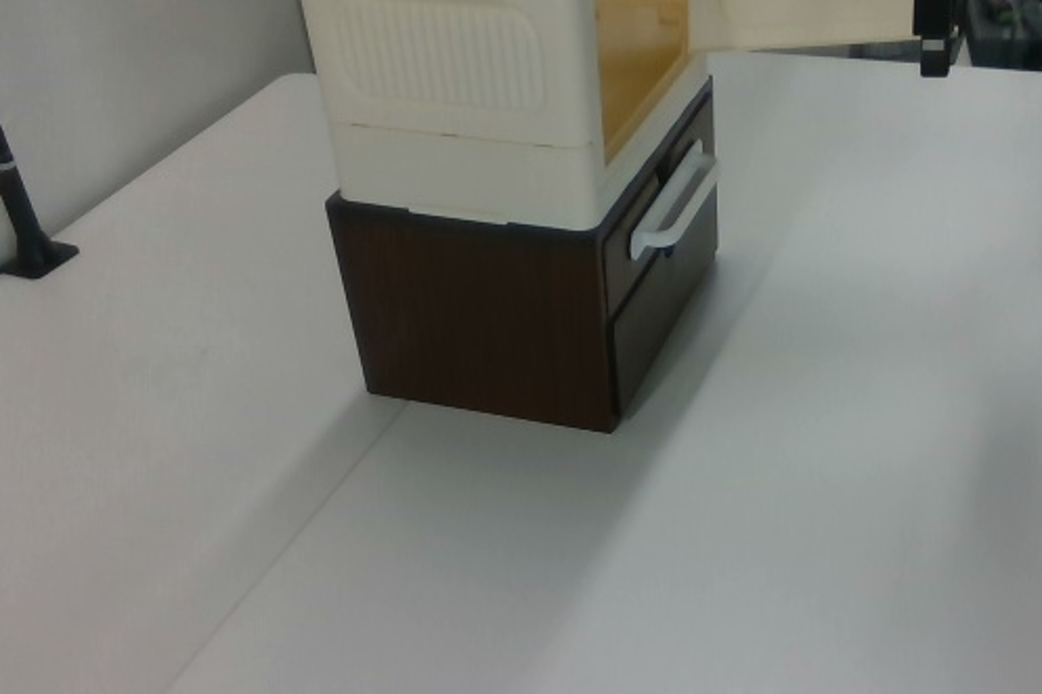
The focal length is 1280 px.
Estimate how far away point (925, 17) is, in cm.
98.6
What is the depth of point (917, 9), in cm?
97.3
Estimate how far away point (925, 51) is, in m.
1.010
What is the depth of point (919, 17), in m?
0.976
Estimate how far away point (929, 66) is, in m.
1.017
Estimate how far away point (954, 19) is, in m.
1.087
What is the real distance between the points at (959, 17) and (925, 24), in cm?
12.4
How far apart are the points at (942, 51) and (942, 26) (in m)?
0.041
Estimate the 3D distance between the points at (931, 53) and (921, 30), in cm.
3.3
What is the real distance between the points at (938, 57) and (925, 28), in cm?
3.8
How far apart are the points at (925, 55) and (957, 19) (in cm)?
10.0
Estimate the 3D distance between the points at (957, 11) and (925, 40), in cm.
10.1
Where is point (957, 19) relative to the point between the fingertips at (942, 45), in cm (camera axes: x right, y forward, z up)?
1.9, 2.6, 2.9
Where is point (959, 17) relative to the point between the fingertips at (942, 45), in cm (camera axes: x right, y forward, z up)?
2.0, 2.4, 3.0
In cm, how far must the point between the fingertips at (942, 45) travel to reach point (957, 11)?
4.4
